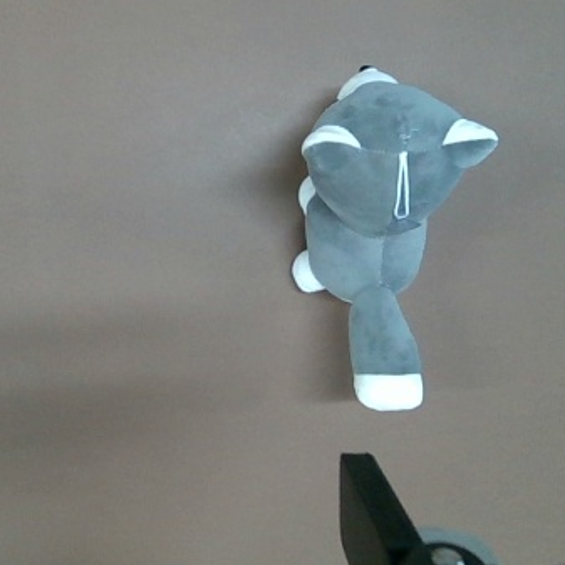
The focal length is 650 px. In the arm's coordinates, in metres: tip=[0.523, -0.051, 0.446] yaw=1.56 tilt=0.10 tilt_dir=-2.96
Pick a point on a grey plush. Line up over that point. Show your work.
Grey plush: pixel (388, 210)
Going straight down, the gripper lands at: (185, 283)
Gap right in the picture ≈ 0.151 m
Gap up in the picture ≈ 0.067 m
Picture right, in the arm's axes = (cos(yaw), sin(yaw)) = (cos(1.56), sin(1.56)) = (0.011, 1.000)
Picture up, in the arm's axes = (-sin(yaw), cos(yaw)) = (-1.000, 0.011)
Move = gap right × picture right + gap up × picture up = 0.151 × (0.011, 1.000) + 0.067 × (-1.000, 0.011) = (-0.065, 0.152) m
Target = tip + move = (0.523, -0.051) + (-0.065, 0.152) = (0.458, 0.101) m
Length of the move = √((-0.065)² + 0.152²) = 0.165 m
Lined up already (within 0.02 m)? 0.165 ≥ 0.02, so no
